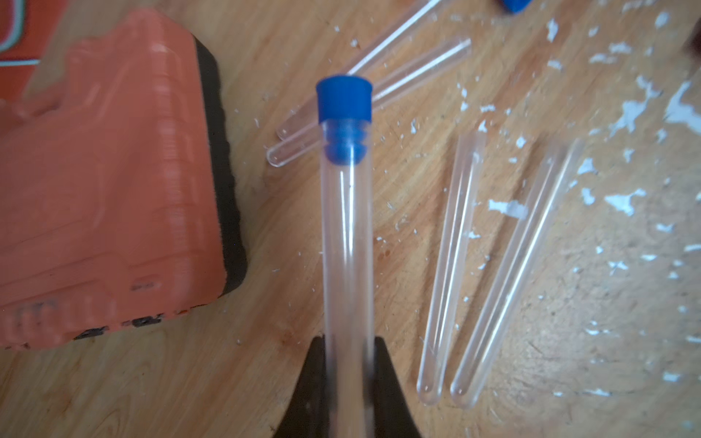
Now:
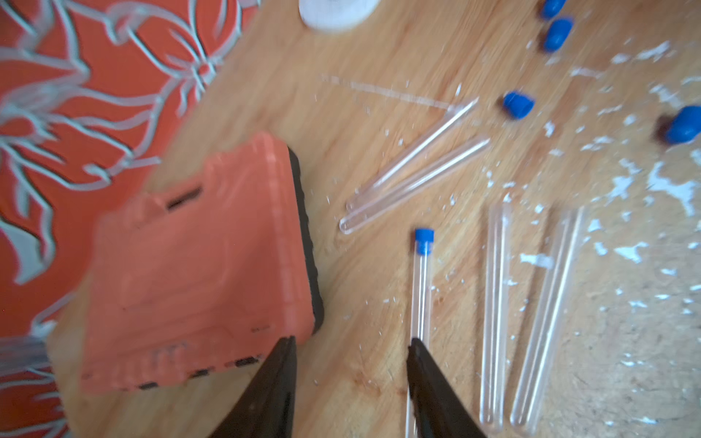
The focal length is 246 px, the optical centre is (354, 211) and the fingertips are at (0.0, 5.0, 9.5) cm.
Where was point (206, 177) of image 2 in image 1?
[69, 73]
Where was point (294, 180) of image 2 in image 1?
[203, 89]
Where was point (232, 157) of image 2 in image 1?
[105, 45]
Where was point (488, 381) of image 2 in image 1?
[431, 347]
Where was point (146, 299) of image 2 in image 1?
[5, 243]
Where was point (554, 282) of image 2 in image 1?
[525, 236]
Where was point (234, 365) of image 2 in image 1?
[131, 324]
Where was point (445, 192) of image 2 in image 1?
[406, 116]
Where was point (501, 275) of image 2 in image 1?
[461, 226]
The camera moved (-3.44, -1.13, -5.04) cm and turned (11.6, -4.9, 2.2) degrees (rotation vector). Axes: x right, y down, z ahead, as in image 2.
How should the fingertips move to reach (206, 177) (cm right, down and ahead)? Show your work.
Match in image 1: (69, 73)
Lens distortion: small
Corrected for the turn = (69, 73) rotated by (-11.6, 4.9, -2.2) degrees = (129, 149)
Shift in x = 129 - 206 = -77 px
Pixels from centre = 129 - 354 = -225 px
Depth = (focal length · move right - pixels from centre · move ahead) / shift = (246 · (-3.44) - (-225) · (-5.04)) / (-77) = (-846.24 - 1134) / (-77) = -1980.24 / (-77) = 25.7 cm
Right of the camera ≈ -15.6 cm
Down from the camera ≈ -3.4 cm
Offset = (right, down, depth) - fingertips = (-15.6, -3.4, 25.7) - (0.0, 5.0, 9.5) = (-15.6, -8.4, 16.2) cm
Between the fingers? no
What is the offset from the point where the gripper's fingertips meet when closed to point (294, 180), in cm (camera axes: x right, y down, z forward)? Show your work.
Match in image 1: (203, 89)
Lens distortion: small
Corrected for the turn = (203, 89) rotated by (-11.6, 4.9, -2.2) degrees = (237, 155)
Shift in x = 237 - 294 = -57 px
Pixels from centre = 237 - 354 = -117 px
Depth = (focal length · move right - pixels from centre · move ahead) / shift = (246 · (-3.44) - (-117) · (-5.04)) / (-57) = (-846.24 - 589.68) / (-57) = -1435.92 / (-57) = 25.2 cm
Right of the camera ≈ -6.3 cm
Down from the camera ≈ -3.1 cm
Offset = (right, down, depth) - fingertips = (-6.3, -3.1, 25.2) - (0.0, 5.0, 9.5) = (-6.3, -8.1, 15.7) cm
Between the fingers? no
